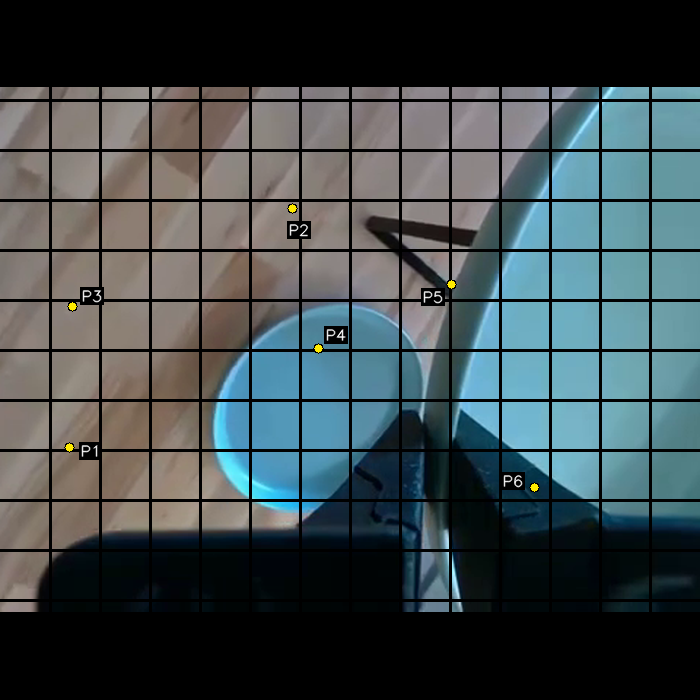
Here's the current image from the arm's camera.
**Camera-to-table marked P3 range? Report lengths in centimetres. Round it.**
31 centimeters.

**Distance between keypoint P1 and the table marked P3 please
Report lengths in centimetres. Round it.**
10 centimeters.

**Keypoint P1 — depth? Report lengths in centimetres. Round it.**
34 centimeters.

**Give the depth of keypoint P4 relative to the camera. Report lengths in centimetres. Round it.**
39 centimeters.

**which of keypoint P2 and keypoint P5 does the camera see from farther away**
Keypoint P5.

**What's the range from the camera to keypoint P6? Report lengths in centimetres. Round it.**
7 centimeters.

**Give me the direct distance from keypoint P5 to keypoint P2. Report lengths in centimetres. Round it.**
17 centimeters.

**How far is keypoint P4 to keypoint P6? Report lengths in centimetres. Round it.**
33 centimeters.

